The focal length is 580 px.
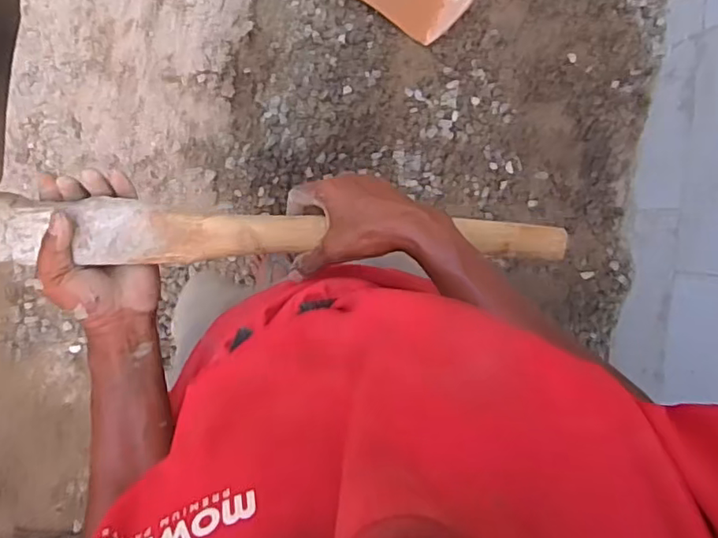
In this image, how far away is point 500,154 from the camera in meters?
1.52

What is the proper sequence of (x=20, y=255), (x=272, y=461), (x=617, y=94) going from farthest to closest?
(x=617, y=94), (x=20, y=255), (x=272, y=461)

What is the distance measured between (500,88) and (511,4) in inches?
9.40

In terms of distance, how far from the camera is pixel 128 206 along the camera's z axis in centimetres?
49.9

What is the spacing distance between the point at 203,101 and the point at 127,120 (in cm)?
17.4

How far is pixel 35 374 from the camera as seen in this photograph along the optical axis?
1.40 m

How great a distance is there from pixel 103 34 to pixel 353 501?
4.106ft

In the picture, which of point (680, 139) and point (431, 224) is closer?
point (431, 224)

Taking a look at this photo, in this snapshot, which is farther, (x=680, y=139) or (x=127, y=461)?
(x=680, y=139)

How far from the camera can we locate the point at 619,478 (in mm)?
255

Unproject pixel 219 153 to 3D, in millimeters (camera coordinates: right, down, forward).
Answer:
(-332, -276, 1334)

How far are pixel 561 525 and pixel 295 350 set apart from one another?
0.764ft

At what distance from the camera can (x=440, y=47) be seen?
1.52 meters

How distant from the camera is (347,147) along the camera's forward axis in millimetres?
1480

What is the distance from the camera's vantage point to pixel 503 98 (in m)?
1.52

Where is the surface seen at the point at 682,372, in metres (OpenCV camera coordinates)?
(0.714, 0.218, 1.369)

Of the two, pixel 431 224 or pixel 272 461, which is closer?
pixel 272 461

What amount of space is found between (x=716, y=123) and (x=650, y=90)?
23.3cm

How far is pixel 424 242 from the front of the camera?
1.633ft

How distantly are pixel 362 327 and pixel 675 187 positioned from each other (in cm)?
130.3

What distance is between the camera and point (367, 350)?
388mm

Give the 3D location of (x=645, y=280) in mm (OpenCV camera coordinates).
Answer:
(730, 19, 1548)

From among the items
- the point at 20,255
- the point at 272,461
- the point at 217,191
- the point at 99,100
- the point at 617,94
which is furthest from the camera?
the point at 617,94
